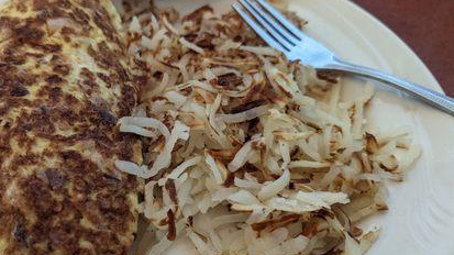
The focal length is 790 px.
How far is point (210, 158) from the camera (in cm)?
39.6
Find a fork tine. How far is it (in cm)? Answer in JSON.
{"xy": [256, 26], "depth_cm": 46.2}
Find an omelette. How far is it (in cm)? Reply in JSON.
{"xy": [45, 144], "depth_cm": 37.7}
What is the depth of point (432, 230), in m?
0.373
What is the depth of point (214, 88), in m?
0.420
